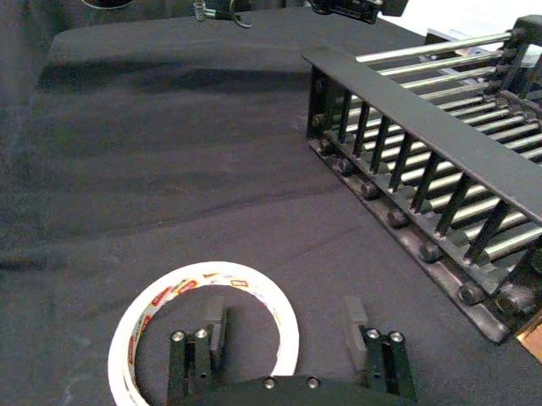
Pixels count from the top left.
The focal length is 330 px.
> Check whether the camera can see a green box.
No.
